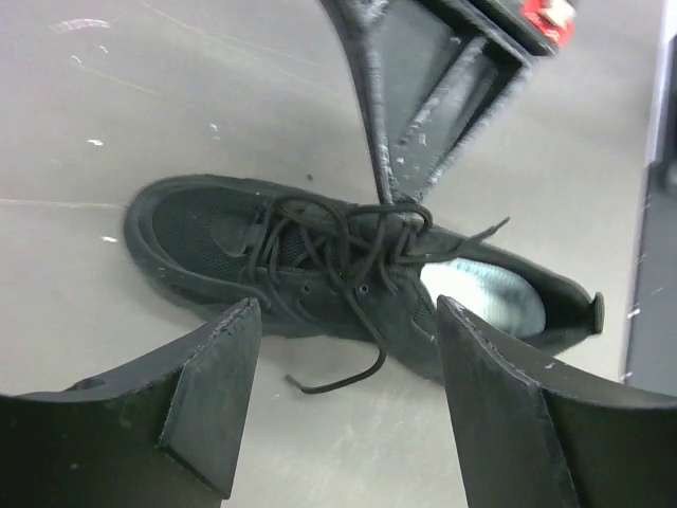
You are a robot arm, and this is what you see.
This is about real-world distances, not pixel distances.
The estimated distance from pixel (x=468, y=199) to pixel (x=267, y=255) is 20cm.
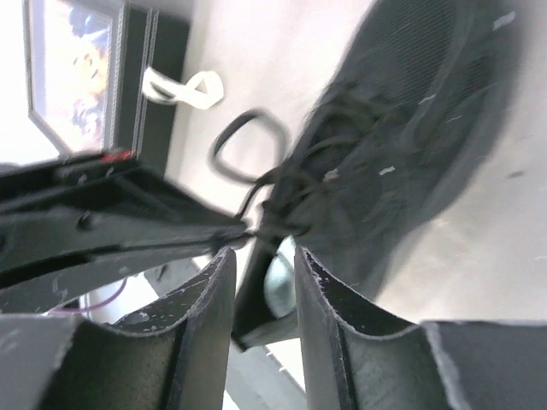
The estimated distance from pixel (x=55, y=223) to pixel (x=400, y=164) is 17cm.
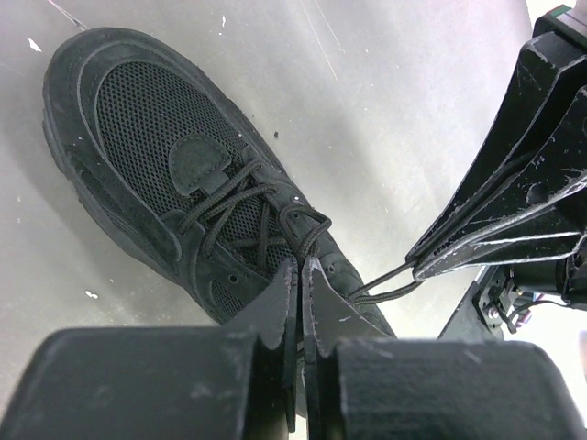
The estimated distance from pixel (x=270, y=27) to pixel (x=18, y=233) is 21cm.
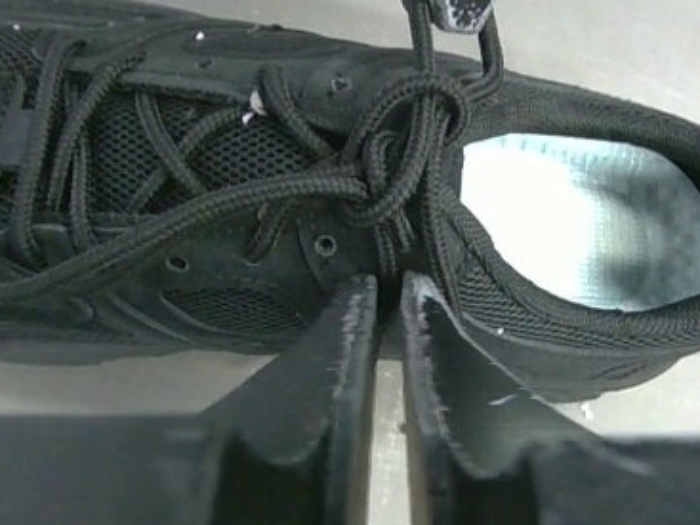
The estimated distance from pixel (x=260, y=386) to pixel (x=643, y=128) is 13cm.
